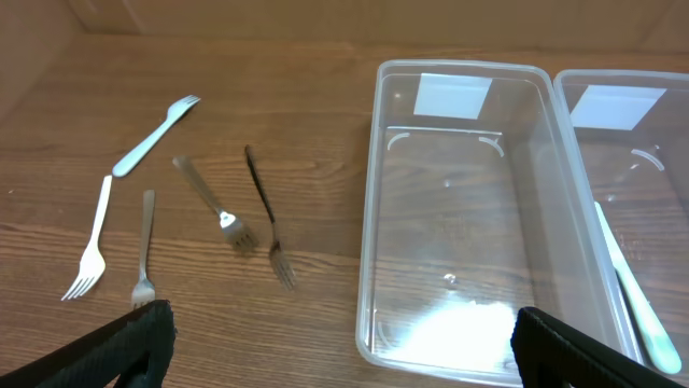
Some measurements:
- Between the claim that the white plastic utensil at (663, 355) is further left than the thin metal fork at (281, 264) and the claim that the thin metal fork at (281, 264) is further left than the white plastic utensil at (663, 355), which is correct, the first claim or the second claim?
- The second claim
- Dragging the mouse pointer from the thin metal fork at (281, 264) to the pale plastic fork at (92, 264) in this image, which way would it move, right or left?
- Left
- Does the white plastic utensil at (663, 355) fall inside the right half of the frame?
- Yes
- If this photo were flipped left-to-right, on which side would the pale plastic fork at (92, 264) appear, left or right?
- Right
